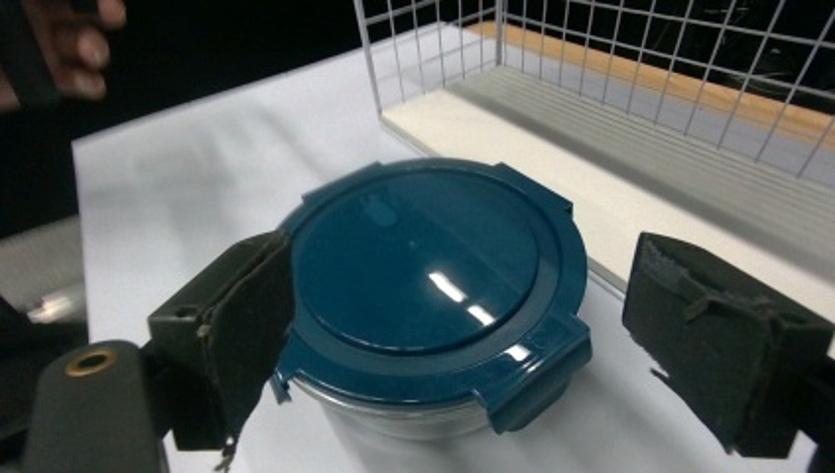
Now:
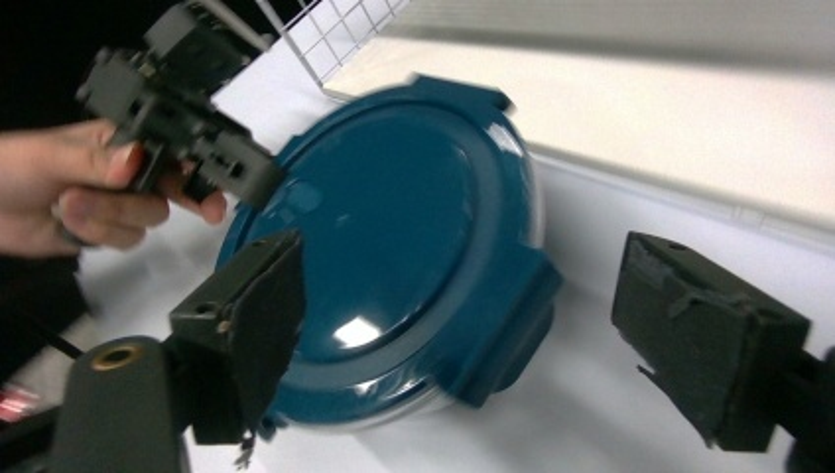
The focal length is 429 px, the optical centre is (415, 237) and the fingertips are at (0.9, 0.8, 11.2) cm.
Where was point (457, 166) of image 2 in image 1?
[526, 244]
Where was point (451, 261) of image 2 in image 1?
[508, 310]
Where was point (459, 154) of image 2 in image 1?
[529, 236]
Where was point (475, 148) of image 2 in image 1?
[543, 237]
